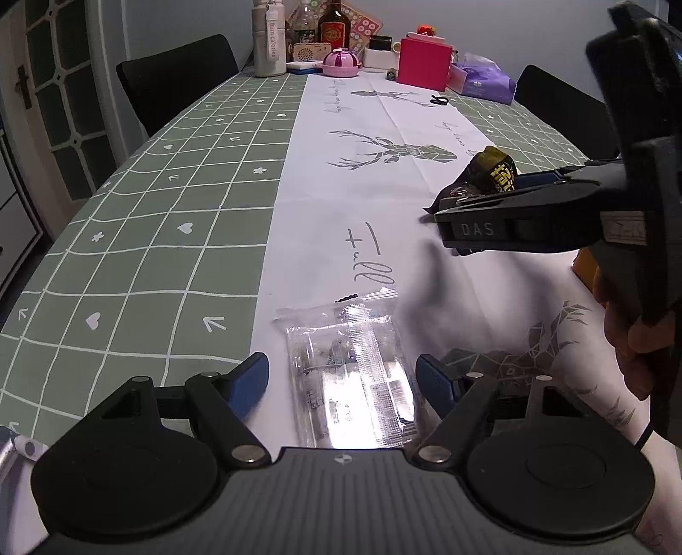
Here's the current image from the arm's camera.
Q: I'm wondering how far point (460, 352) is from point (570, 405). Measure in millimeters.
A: About 103 millimeters.
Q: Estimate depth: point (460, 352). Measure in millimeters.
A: About 169 millimeters.
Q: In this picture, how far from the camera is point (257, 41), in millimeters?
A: About 560 millimeters.
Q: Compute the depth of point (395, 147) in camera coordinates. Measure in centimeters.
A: About 34.7 centimeters.
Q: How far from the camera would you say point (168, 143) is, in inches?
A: About 14.0 inches.
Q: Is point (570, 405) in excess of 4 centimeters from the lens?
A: Yes.
